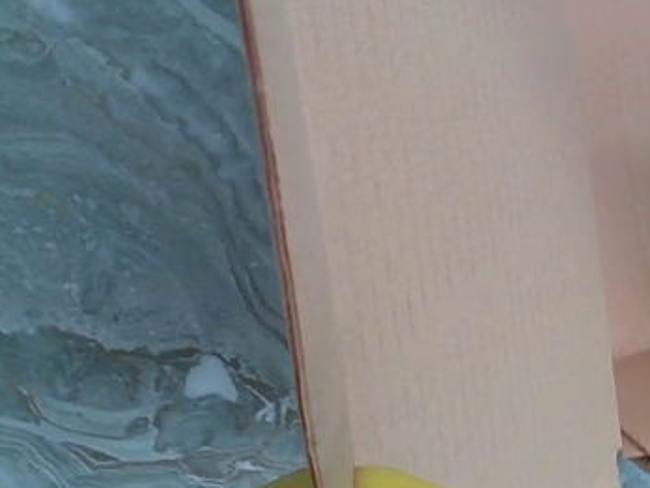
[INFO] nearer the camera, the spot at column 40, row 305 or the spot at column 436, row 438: The spot at column 436, row 438
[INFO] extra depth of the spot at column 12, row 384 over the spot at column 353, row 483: 18.4 cm
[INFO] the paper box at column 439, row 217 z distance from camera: 12.9 cm
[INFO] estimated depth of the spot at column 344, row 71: 11.4 cm
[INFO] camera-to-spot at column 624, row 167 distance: 21.6 cm
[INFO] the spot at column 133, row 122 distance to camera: 31.6 cm
